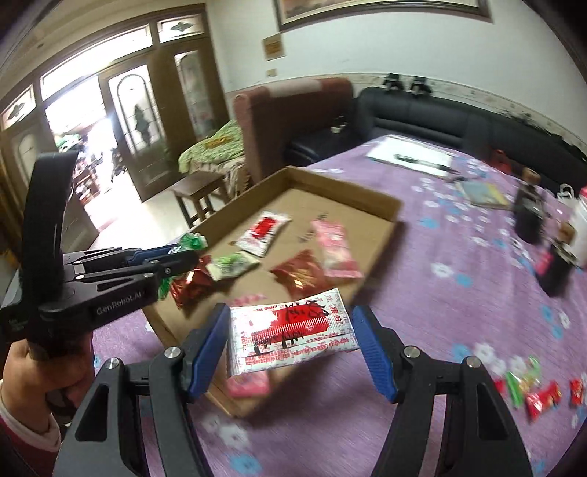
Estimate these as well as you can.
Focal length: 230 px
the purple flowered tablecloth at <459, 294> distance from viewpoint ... 19 cm.
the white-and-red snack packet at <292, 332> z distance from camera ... 10 cm.
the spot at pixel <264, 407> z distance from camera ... 15 cm.
